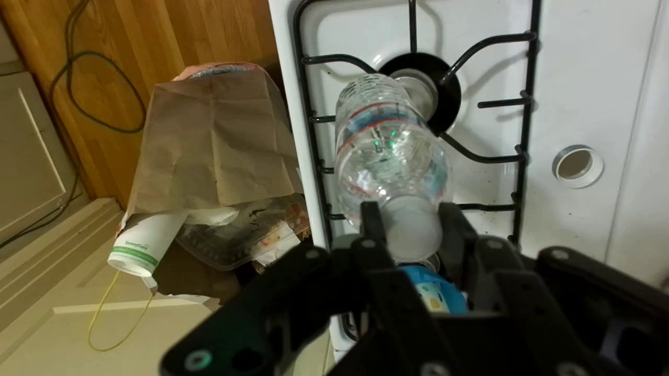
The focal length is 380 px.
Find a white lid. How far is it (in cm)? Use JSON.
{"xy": [410, 217], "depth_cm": 15.9}
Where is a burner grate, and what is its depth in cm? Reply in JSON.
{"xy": [528, 37], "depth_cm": 35.6}
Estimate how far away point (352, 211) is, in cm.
19.8
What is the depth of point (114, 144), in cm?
154.7
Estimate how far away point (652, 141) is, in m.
0.386
